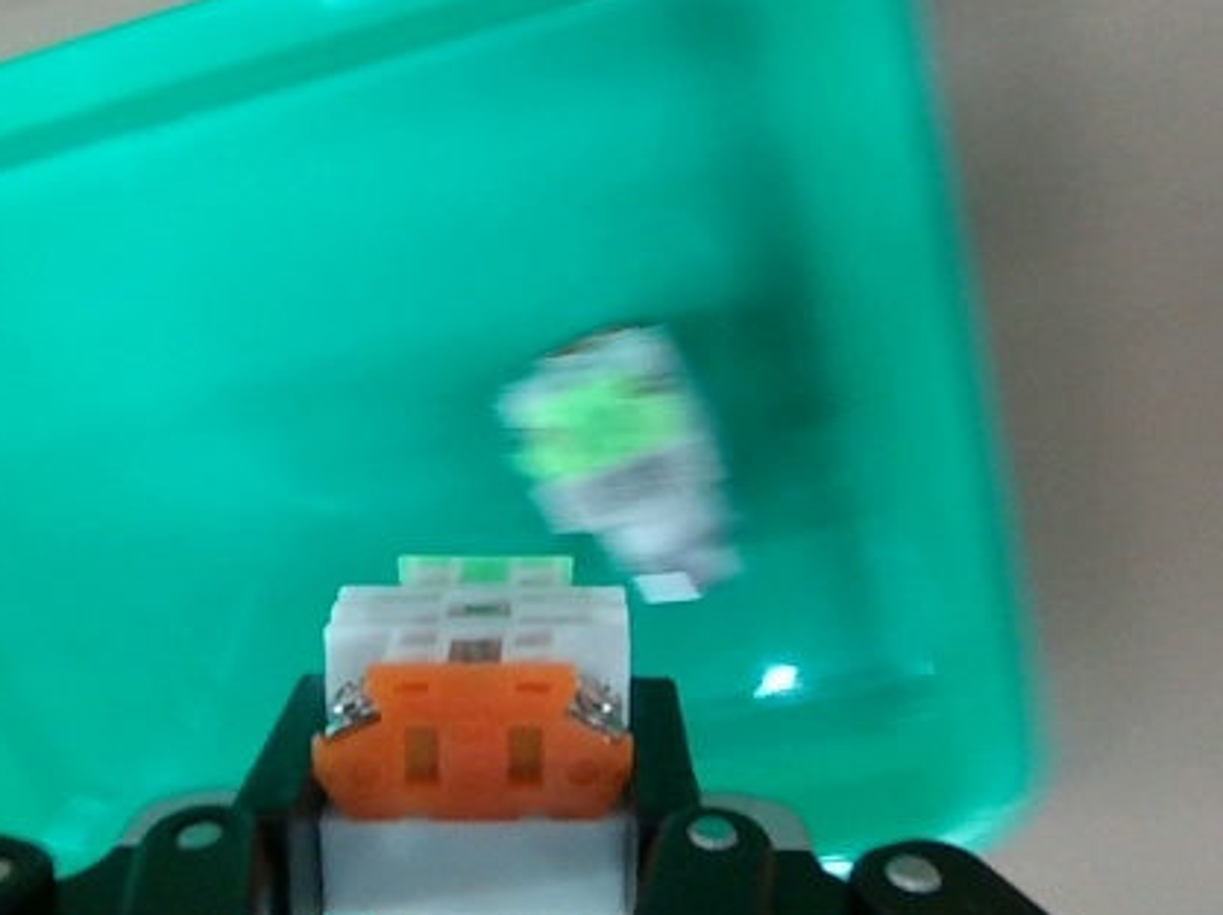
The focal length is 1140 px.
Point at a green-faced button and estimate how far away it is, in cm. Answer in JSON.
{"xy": [617, 450], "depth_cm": 26.3}
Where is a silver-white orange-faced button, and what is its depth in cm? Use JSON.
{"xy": [473, 725], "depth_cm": 13.0}
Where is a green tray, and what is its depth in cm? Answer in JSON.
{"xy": [48, 329], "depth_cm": 29.0}
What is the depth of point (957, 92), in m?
0.250
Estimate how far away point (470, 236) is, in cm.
27.0
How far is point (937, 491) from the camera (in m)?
0.263
